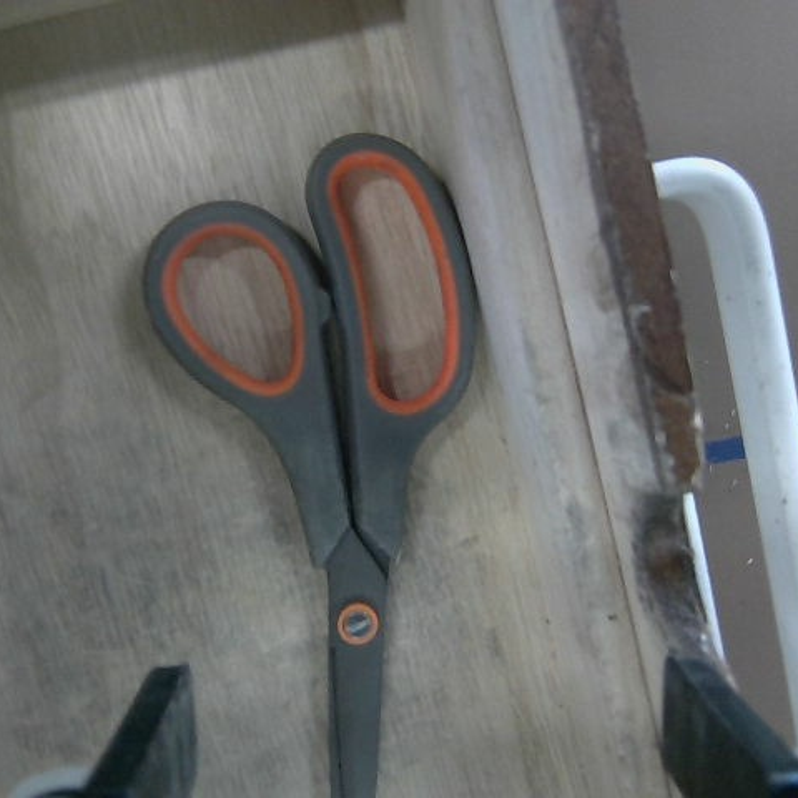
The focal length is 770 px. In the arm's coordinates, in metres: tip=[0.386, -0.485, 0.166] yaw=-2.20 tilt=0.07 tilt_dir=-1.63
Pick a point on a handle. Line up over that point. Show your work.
Handle: at (386, 424)
Where the gripper would land: (402, 609)
Error right in the picture ≈ -0.003 m
Error up in the picture ≈ 0.051 m
Picture right, in the arm's axes = (cos(yaw), sin(yaw)) = (cos(-2.20), sin(-2.20)) = (-0.589, -0.808)
Picture up, in the arm's axes = (-sin(yaw), cos(yaw)) = (0.808, -0.589)
Move = error right · picture right + error up · picture up = -0.003 · (-0.589, -0.808) + 0.051 · (0.808, -0.589) = (0.043, -0.028) m
Goal = tip + move = (0.386, -0.485) + (0.043, -0.028) = (0.429, -0.513) m
Length of the move = √(0.043² + (-0.028)²) = 0.051 m
Lined up to begin with (within 0.02 m)? 0.051 ≥ 0.02, so no
